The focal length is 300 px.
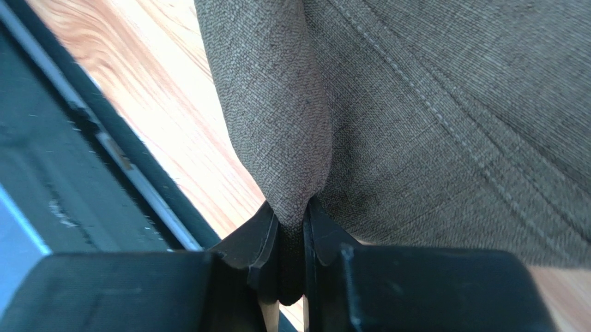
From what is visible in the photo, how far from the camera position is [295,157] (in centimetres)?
12.1

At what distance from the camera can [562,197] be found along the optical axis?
11.1cm

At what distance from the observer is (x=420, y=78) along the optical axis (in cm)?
12.2

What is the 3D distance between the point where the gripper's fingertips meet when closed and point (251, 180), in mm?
28

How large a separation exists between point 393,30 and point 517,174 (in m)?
0.075

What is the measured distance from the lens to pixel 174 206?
20.2 centimetres

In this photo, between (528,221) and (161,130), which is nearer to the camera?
(528,221)

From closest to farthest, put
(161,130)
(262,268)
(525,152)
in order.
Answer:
(262,268), (525,152), (161,130)

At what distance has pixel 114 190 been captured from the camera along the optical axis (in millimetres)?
210

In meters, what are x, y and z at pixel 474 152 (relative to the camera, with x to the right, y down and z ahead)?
(0.074, -0.005, 0.119)

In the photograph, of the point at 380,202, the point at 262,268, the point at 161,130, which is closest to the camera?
the point at 262,268

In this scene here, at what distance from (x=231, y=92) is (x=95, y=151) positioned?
5.71 inches

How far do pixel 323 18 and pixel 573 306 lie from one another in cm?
15.8

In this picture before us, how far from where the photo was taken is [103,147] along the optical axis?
216mm

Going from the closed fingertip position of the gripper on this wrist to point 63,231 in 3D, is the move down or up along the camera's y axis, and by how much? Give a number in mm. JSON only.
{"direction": "down", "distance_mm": 37}

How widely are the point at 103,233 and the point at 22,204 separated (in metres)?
0.095

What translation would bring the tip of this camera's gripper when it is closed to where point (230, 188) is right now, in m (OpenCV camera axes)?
(-0.035, -0.003, 0.023)

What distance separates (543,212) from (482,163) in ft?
0.094

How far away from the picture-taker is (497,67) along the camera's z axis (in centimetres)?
11.1

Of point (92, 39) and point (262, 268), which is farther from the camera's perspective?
point (92, 39)

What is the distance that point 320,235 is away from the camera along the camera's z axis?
0.090 meters

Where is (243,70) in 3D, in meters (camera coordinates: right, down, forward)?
(-0.019, -0.038, 0.120)

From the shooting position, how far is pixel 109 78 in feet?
0.618

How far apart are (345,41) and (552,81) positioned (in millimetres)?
78

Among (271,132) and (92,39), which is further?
(92,39)

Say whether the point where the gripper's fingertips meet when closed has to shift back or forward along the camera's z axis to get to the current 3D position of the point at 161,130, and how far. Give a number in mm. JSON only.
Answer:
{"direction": "forward", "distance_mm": 32}

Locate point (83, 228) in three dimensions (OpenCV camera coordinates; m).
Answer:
(-0.162, 0.049, 0.229)
